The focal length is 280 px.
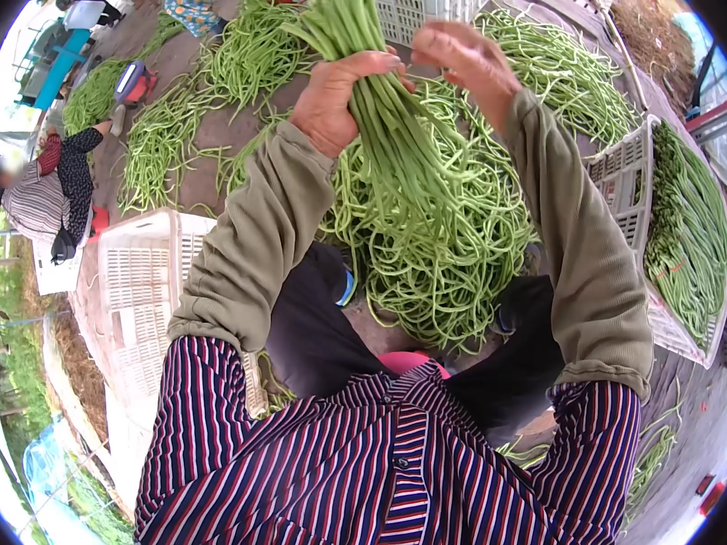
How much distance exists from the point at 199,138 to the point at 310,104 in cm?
89.2

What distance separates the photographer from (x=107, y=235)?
54.9 cm

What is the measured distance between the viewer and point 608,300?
0.537 ft

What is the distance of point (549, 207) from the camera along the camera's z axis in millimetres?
195

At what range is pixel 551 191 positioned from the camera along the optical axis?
0.615 ft

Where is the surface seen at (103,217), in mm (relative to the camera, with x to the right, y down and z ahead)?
(-1432, -309, 1012)

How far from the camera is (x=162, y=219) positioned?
47.3 cm

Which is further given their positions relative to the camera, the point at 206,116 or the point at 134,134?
the point at 134,134

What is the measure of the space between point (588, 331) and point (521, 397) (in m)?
0.163

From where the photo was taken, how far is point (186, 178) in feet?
2.732

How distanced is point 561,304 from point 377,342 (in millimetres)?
546

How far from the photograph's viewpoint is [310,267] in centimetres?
36.8

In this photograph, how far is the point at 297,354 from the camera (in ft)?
1.157

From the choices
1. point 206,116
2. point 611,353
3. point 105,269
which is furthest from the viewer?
point 206,116

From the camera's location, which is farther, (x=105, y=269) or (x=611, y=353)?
(x=105, y=269)

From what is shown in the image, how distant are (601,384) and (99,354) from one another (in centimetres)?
223.0

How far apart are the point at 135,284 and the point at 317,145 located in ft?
2.794

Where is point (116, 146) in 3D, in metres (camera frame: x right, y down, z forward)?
(-1.364, -0.709, 0.964)

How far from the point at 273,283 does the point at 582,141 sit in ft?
3.098

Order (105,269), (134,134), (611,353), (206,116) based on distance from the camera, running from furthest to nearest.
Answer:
(134,134)
(206,116)
(105,269)
(611,353)

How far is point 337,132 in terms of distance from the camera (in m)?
0.222

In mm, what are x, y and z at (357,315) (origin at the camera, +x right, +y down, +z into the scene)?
(-15, 113, 729)
